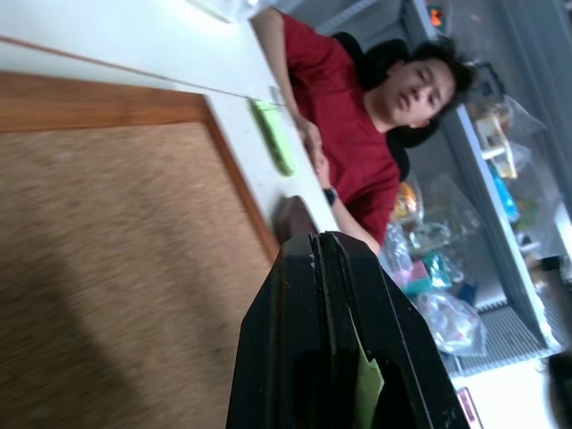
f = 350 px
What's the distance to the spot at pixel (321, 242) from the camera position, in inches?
3in
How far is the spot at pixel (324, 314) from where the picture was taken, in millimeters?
63mm
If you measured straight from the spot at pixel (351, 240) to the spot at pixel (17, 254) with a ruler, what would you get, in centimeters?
8cm
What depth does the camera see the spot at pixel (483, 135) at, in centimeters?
112cm
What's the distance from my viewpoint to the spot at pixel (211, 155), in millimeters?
214mm
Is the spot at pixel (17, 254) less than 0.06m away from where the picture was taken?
Nope
